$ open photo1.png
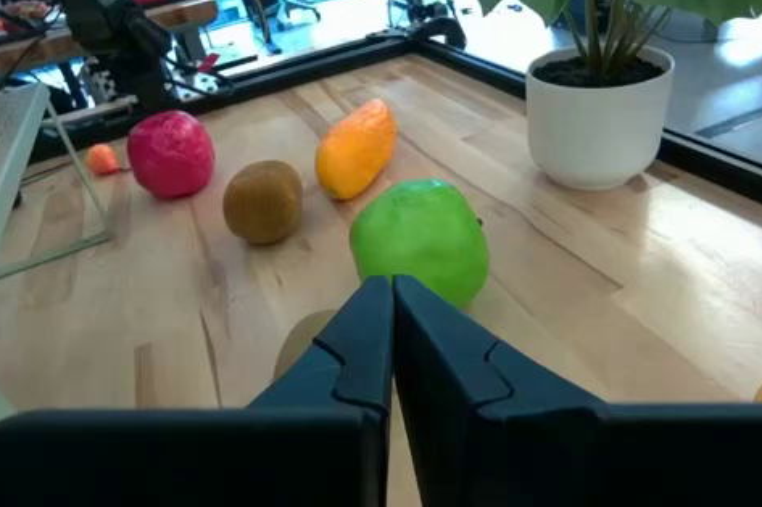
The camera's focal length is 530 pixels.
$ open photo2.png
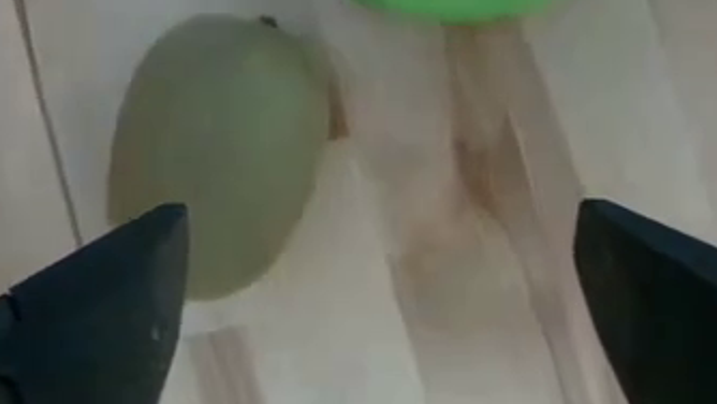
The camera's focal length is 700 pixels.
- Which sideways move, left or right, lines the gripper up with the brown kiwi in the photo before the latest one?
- left
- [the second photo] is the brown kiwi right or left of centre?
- left
